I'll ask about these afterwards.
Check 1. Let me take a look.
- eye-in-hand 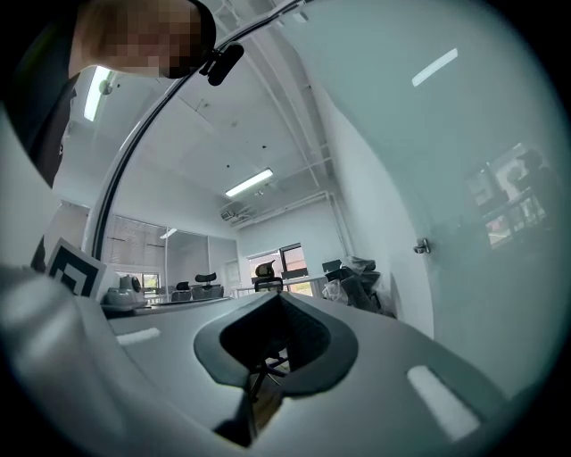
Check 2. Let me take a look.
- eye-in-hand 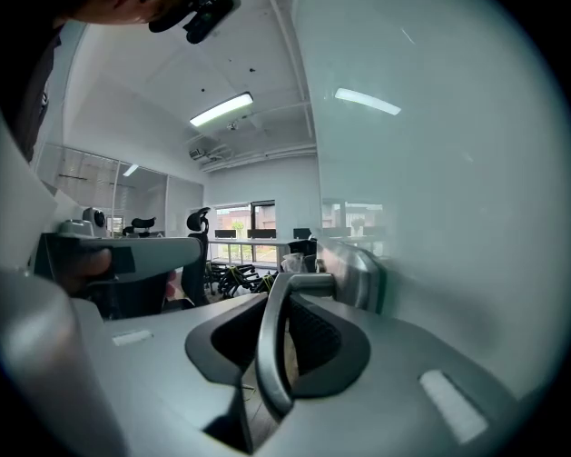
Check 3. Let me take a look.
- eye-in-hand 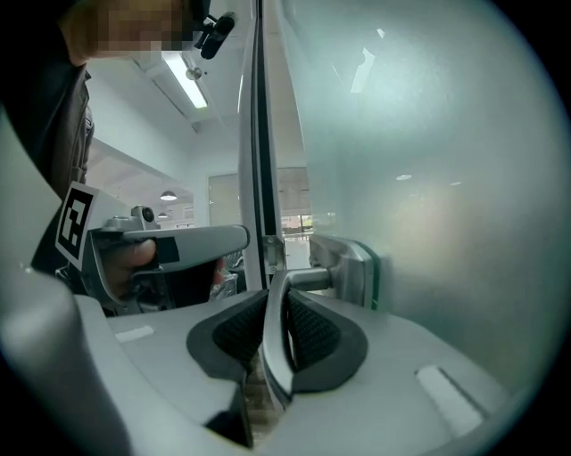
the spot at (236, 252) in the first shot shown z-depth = 4.7 metres
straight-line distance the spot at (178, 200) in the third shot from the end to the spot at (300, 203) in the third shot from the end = 3.4 metres
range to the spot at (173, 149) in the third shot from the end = 2.1 metres
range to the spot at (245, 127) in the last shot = 0.2 metres
